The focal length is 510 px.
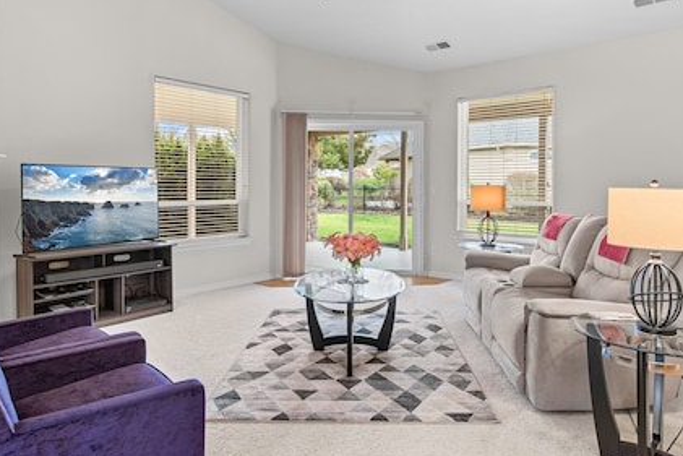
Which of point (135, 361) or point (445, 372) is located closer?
point (135, 361)

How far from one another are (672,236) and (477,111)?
428cm

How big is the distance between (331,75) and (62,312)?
447 cm

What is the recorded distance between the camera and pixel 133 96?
4838mm

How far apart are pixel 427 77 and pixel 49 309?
15.6 ft

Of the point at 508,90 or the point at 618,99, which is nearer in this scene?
the point at 618,99

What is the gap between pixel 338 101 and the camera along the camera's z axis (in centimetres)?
626

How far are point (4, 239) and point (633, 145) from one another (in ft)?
18.1

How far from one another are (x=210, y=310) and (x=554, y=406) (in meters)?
3.14

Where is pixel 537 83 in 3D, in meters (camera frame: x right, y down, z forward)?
(2.14, -1.58, 5.35)

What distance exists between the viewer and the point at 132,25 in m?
4.74

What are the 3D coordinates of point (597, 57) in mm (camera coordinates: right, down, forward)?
(2554, -1697, 4850)

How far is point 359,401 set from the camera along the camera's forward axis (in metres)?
2.86

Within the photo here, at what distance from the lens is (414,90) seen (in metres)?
6.30

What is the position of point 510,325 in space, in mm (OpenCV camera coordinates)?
(979, 554, 2962)

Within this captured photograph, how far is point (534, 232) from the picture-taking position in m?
5.64

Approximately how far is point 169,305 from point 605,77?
15.4ft

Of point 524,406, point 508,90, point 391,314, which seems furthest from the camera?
point 508,90

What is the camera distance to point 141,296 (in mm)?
4862

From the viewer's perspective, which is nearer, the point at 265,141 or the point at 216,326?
the point at 216,326

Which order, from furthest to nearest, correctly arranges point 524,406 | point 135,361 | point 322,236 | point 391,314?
point 322,236
point 391,314
point 524,406
point 135,361

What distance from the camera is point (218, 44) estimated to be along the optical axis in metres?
5.47

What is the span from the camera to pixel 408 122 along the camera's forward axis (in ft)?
20.7
